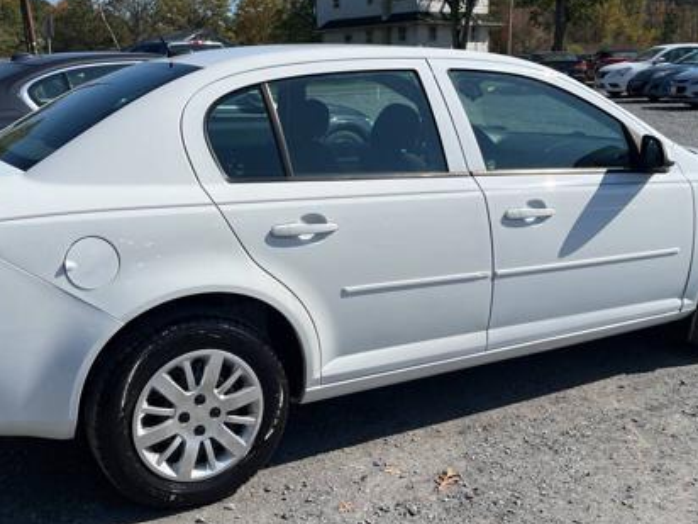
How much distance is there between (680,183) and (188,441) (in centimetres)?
269

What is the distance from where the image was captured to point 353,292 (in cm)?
345

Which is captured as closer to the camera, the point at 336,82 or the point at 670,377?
the point at 336,82

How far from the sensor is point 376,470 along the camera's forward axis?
142 inches

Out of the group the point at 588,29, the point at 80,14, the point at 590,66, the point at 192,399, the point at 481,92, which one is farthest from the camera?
the point at 80,14

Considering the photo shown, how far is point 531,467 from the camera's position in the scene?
3.61 metres

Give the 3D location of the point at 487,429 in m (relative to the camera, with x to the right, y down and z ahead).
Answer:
(0.61, 0.75, 3.96)

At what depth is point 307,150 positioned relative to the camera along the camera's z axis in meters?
3.47

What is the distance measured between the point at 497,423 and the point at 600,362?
3.45 ft

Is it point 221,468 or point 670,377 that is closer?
point 221,468

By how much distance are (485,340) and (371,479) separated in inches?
31.6

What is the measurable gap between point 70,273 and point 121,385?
0.43 m

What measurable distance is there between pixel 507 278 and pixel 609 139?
96 cm

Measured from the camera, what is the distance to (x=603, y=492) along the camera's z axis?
341cm

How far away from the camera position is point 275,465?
3.66 meters

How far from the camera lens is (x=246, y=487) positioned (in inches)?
137

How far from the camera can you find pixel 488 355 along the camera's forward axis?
154 inches

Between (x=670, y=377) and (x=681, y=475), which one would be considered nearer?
(x=681, y=475)

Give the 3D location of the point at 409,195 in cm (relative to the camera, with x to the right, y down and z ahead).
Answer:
(24, -27, 355)

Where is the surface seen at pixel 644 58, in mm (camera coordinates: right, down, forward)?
(9781, -6731, 29019)

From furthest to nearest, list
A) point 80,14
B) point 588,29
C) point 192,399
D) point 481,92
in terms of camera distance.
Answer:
point 80,14 > point 588,29 > point 481,92 > point 192,399

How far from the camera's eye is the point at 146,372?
3.08 metres

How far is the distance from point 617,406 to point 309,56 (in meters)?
2.18
